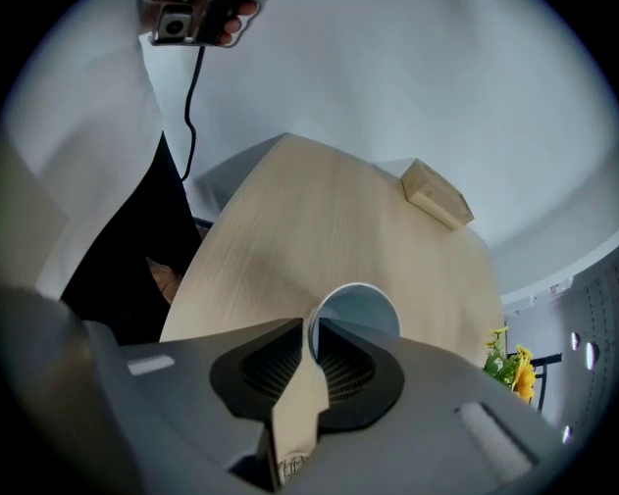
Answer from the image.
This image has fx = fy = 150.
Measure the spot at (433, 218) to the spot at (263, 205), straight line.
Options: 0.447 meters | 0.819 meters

0.447 meters

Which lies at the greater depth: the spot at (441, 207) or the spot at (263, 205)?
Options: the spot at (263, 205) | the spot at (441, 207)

the spot at (441, 207)

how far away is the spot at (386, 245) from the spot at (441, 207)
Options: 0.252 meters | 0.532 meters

0.252 meters

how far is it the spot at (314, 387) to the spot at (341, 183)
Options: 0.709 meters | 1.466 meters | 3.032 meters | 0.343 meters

0.343 meters

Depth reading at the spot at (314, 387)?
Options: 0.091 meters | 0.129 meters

0.129 meters

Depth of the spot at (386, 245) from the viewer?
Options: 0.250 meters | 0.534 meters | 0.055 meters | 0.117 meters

0.250 meters

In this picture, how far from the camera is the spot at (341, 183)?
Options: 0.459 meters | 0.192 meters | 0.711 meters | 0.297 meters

0.297 meters

